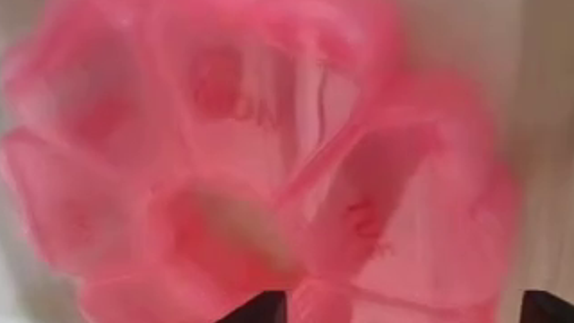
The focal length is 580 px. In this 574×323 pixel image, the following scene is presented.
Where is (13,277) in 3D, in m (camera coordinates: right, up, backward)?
(-0.102, -0.044, -0.226)

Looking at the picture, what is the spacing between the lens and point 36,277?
220 millimetres

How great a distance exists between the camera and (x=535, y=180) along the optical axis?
0.12m

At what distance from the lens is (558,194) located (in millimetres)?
120

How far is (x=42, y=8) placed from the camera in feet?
0.50

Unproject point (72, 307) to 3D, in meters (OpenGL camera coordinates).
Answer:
(-0.080, -0.055, -0.223)

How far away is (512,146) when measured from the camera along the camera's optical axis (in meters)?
0.12

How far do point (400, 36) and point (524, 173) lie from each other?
3.9cm

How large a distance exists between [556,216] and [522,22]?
4.4 centimetres

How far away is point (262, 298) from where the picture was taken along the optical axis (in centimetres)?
10.1

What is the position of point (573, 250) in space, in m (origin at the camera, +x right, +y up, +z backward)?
(0.065, -0.020, -0.125)

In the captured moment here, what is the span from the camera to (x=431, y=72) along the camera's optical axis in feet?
0.39

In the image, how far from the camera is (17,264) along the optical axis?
0.22 meters

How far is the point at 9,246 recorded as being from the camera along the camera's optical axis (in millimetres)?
215
